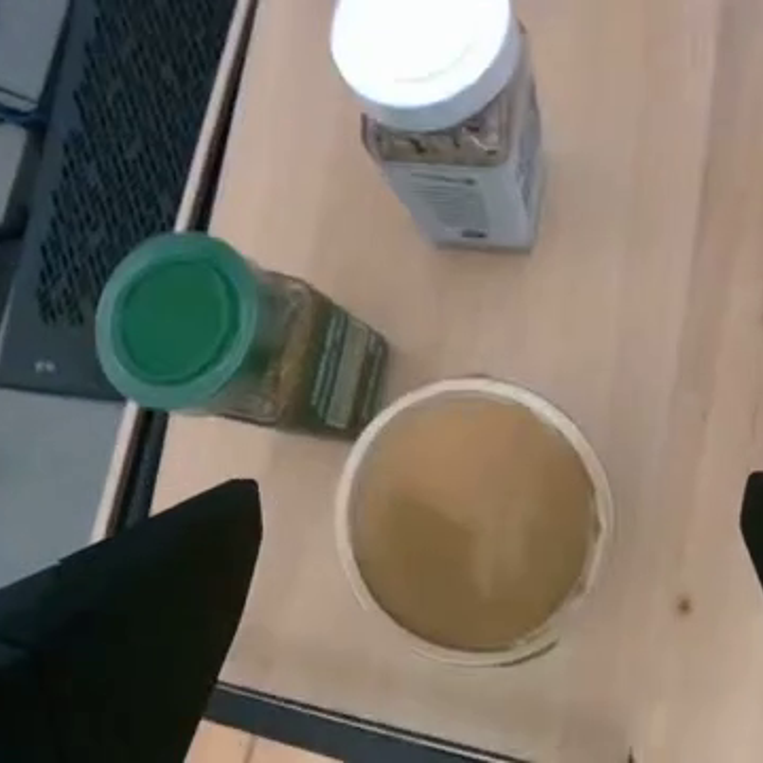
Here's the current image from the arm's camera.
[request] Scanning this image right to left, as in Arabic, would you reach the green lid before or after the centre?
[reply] after
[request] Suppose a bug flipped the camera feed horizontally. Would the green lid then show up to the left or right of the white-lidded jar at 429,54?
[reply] right
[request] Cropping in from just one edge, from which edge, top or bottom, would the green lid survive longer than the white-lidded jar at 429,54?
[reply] top
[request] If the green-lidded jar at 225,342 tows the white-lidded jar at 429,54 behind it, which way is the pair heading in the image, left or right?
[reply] left
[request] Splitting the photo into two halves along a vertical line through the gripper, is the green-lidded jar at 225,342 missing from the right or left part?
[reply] right
